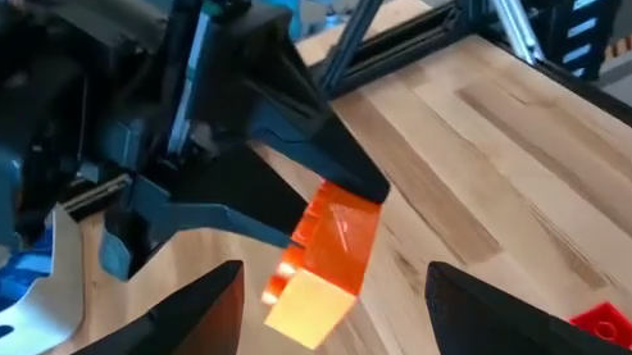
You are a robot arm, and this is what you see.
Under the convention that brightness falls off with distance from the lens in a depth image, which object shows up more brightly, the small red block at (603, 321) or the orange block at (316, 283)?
the orange block
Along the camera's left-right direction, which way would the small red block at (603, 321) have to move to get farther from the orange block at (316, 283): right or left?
right
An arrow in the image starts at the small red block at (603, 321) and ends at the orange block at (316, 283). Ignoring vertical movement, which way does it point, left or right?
left
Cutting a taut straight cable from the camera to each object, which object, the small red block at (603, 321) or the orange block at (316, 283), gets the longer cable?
the small red block
